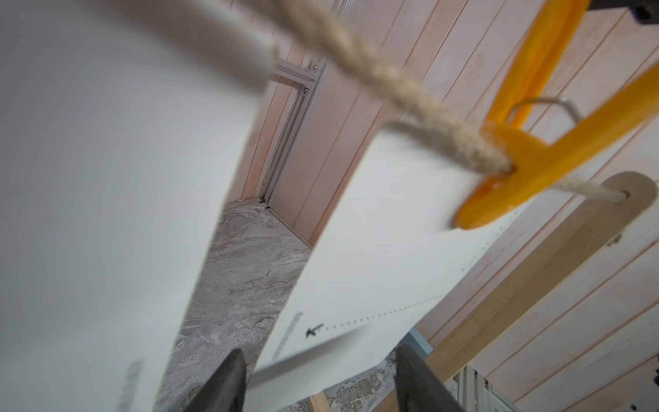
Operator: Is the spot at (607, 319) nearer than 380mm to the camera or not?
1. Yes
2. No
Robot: 2
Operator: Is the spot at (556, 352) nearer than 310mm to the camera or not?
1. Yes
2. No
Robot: 2
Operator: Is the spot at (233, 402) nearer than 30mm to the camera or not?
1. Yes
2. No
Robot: 2
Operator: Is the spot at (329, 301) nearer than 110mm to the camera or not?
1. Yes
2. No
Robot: 1
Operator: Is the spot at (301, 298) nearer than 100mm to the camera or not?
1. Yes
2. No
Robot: 1
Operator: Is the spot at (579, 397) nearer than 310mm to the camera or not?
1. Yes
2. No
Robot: 2
